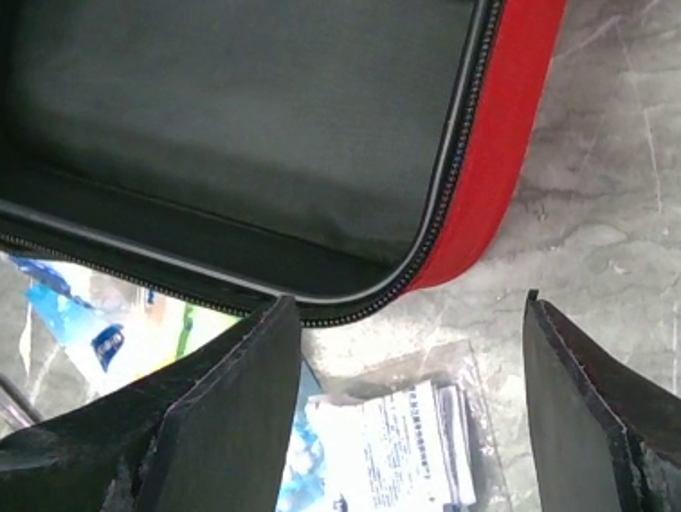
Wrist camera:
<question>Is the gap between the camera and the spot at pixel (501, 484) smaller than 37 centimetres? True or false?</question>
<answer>True.</answer>
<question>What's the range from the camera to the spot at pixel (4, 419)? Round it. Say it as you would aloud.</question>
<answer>Thirty-six centimetres.</answer>
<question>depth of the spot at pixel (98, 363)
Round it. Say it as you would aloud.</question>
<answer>Thirty-two centimetres.</answer>
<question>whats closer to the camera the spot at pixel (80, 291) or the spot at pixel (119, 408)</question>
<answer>The spot at pixel (119, 408).</answer>
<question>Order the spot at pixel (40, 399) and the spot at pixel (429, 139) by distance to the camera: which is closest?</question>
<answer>The spot at pixel (429, 139).</answer>
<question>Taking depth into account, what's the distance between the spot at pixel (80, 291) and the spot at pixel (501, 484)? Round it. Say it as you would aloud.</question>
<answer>Nineteen centimetres.</answer>
